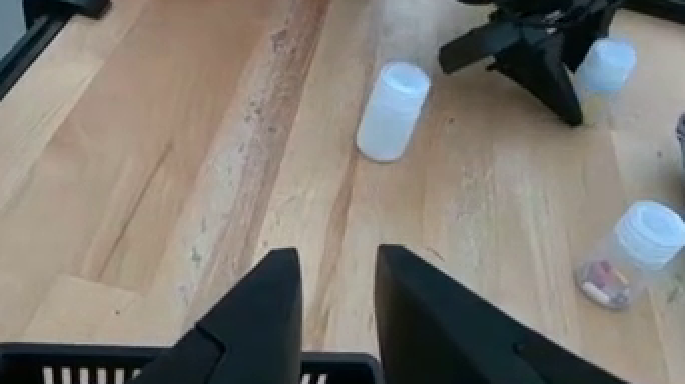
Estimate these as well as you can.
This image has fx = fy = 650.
Question: Range to point x=257, y=19? I need it in meters. Just the number.
Answer: 0.523

Question: Range to point x=175, y=219? I need it in meters. Just the number.
Answer: 0.366

Question: Range to point x=61, y=25? I need it in meters. Just the number.
Answer: 0.462

Question: Range to point x=629, y=235? I need it in meters. Just the number.
Answer: 0.369

Question: Range to point x=355, y=87? I need it in meters. Just the number.
Answer: 0.491

